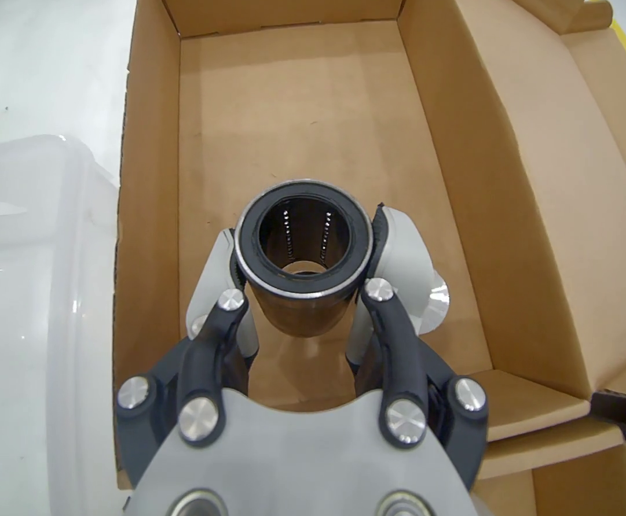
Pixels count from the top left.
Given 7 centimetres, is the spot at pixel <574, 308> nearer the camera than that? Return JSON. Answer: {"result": false}
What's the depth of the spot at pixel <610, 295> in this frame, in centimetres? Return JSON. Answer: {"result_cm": 14.1}
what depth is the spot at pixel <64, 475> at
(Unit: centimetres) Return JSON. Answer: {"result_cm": 8.9}
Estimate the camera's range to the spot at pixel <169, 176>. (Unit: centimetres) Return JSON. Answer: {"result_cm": 19.1}
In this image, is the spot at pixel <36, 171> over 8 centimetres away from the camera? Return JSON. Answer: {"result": true}
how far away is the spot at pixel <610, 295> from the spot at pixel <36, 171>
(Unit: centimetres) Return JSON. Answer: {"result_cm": 30.1}
